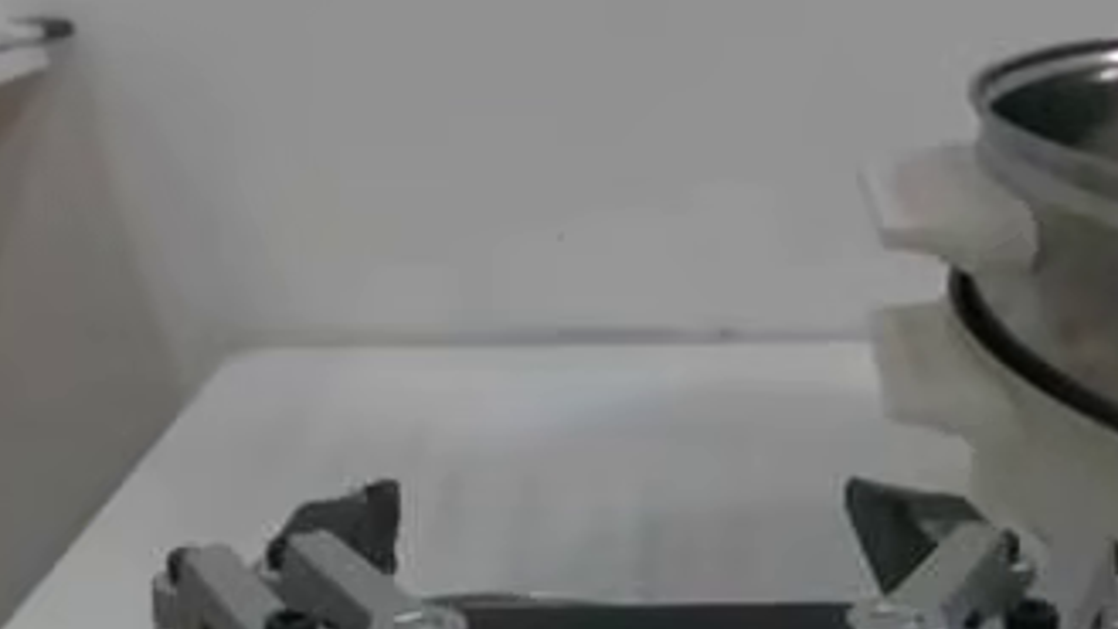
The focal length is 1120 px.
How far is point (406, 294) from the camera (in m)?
0.73
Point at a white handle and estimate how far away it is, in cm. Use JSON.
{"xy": [946, 212], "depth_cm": 33.9}
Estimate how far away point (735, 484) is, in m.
0.56
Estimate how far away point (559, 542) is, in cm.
51.9
